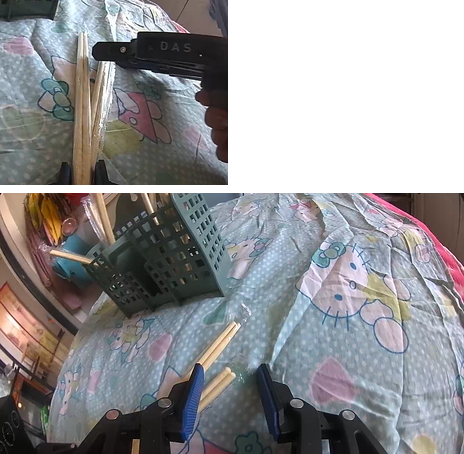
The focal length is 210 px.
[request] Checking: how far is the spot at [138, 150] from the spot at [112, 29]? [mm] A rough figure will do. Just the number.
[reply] 186
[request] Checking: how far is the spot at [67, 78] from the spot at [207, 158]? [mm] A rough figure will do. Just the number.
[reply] 146
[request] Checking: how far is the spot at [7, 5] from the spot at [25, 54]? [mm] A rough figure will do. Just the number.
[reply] 78
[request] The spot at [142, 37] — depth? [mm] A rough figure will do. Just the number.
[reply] 143
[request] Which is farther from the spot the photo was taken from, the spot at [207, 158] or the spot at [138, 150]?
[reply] spot at [207, 158]
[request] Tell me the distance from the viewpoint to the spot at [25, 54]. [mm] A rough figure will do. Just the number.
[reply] 175
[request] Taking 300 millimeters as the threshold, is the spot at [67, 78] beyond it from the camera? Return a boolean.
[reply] False
